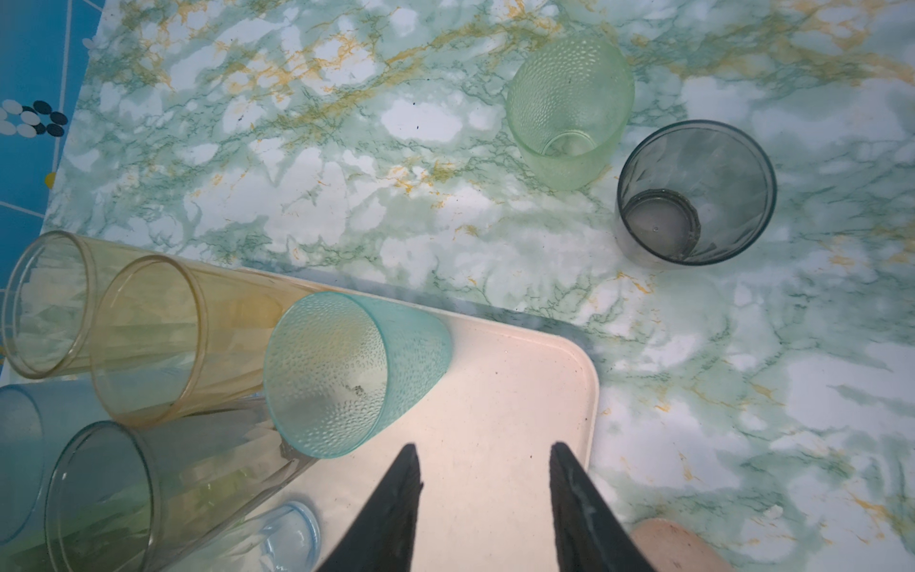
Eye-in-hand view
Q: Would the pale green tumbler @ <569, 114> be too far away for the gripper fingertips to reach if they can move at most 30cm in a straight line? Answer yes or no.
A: no
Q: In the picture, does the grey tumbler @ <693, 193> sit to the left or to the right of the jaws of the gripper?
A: right
